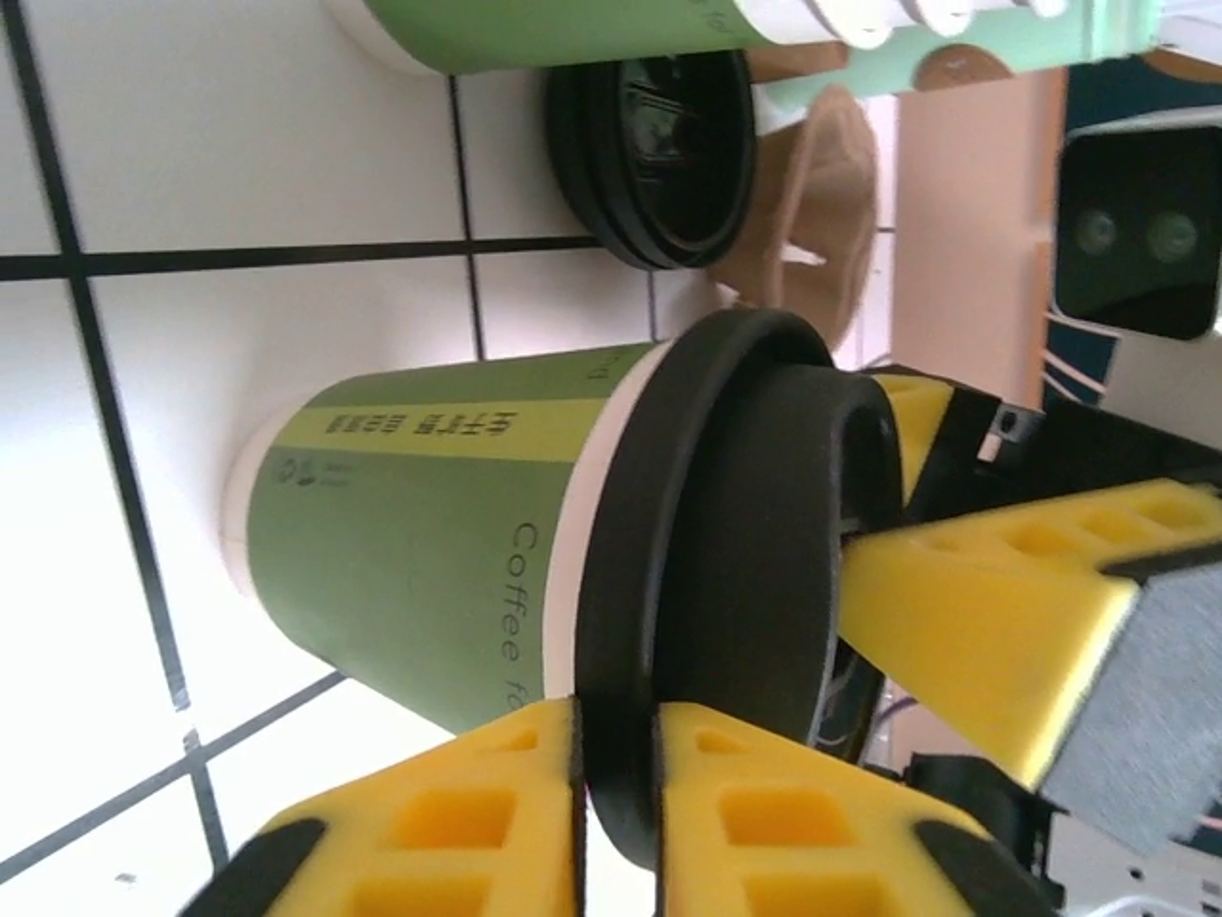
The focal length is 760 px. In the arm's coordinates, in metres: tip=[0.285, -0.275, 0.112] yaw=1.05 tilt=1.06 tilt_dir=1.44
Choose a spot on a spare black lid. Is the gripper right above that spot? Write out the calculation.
Spare black lid: pixel (659, 144)
Where the gripper would land: (472, 694)
Offset right in the image ≈ 0.159 m
Offset up in the image ≈ 0.121 m
Image right, in the arm's axes = (cos(yaw), sin(yaw)) = (cos(1.05), sin(1.05)) = (0.498, 0.867)
Image up, in the arm's axes = (-sin(yaw), cos(yaw)) = (-0.867, 0.498)
Move = offset right · image right + offset up · image up = 0.159 · (0.498, 0.867) + 0.121 · (-0.867, 0.498) = (-0.026, 0.198) m
New position = tip + move = (0.285, -0.275) + (-0.026, 0.198) = (0.259, -0.077) m
Distance to move = √((-0.026)² + 0.198²) = 0.200 m
Lined up (within 0.02 m)? 0.200 ≥ 0.02, so no
